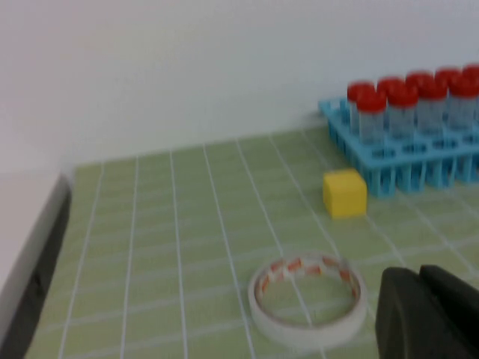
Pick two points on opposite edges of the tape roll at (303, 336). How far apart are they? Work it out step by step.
True size ≈ 9.3 cm
Edge pixels: (251, 311), (366, 292)
Size in pixels = √((366 − 251)² + (311 − 292)²) = 117 px
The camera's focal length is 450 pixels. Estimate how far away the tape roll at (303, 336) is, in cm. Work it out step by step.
Depth = focal length × true size ÷ size in pixels = 450 × 9.3 ÷ 117 = 35.8 cm
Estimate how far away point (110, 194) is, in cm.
61.6
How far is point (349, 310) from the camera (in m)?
0.38
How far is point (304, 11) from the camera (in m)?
0.64
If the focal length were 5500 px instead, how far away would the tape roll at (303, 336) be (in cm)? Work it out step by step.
Depth = focal length × true size ÷ size in pixels = 5500 × 9.3 ÷ 117 = 437.2 cm
